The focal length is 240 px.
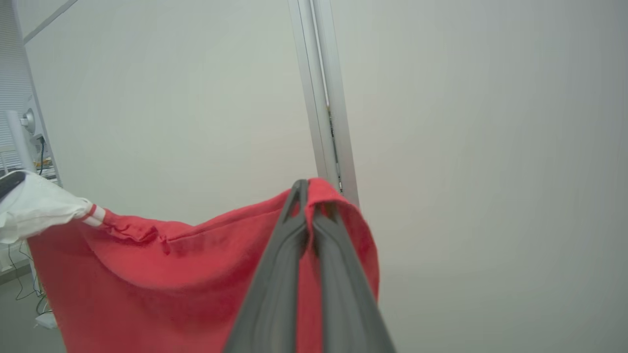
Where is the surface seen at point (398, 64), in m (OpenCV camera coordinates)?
(0.142, -0.180, 0.394)

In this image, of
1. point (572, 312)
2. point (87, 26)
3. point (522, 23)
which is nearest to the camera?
point (522, 23)

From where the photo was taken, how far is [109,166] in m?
0.66

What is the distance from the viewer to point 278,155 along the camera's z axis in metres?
0.49

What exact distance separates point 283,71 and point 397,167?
0.28m

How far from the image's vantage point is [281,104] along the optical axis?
0.47m

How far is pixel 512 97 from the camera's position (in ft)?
1.16

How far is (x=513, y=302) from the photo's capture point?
0.40m

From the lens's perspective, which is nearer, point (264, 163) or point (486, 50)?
point (486, 50)

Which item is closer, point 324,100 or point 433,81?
point 433,81

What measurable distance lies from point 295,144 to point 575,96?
44.4 cm

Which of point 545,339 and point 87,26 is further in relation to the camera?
point 87,26

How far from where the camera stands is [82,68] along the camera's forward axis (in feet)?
2.06

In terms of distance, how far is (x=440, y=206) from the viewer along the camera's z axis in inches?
16.30

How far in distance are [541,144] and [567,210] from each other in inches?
4.48

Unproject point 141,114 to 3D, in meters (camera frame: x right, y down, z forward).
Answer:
(-0.428, -0.146, 0.589)

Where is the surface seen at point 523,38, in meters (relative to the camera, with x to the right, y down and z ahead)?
(0.307, -0.196, 0.332)

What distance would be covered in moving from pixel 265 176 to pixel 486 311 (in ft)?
1.60

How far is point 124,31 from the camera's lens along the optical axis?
56.5cm

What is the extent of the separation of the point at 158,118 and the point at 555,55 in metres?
0.77

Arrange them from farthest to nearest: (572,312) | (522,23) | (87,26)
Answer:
(87,26), (572,312), (522,23)

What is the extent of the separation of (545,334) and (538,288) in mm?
94

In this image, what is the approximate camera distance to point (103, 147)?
0.66m
